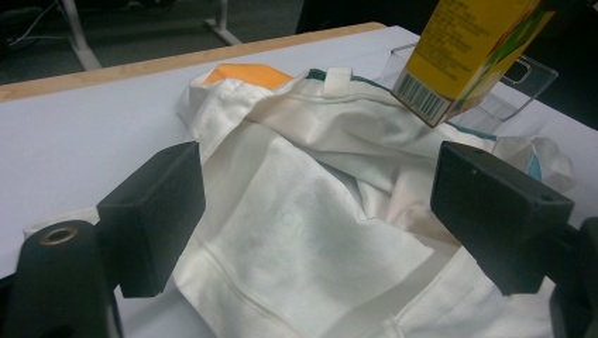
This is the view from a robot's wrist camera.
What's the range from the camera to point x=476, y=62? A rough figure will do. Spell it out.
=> seven inches
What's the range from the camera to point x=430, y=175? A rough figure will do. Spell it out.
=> twelve inches
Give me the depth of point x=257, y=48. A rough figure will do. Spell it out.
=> twenty inches
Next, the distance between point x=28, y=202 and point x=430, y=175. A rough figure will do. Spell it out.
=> thirteen inches
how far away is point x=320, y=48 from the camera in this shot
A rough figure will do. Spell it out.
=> twenty-one inches
